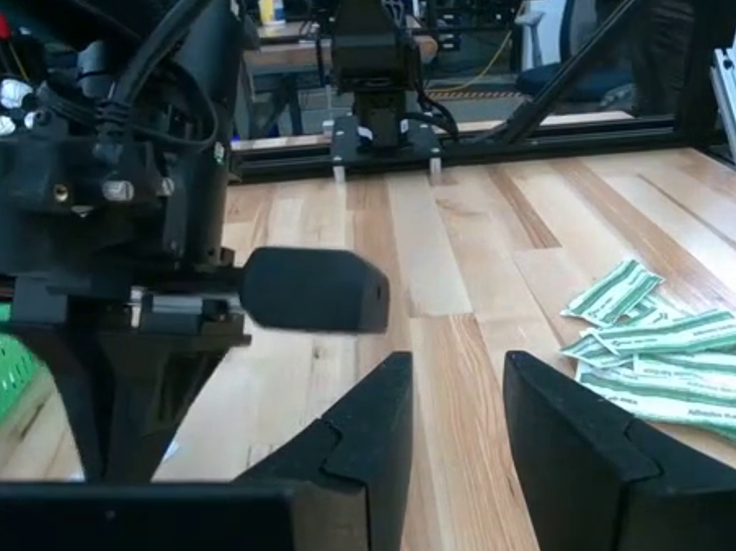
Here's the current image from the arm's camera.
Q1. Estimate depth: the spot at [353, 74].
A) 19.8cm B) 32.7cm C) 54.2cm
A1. C) 54.2cm

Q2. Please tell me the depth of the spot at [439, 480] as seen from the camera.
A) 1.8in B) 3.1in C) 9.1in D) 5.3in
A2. C) 9.1in

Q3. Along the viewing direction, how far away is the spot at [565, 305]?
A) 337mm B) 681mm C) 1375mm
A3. A) 337mm

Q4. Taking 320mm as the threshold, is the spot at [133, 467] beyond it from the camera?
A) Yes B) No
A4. B) No

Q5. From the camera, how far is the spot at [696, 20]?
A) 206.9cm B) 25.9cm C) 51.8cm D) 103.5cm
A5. C) 51.8cm

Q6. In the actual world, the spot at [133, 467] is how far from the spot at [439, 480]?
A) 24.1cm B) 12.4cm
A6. B) 12.4cm

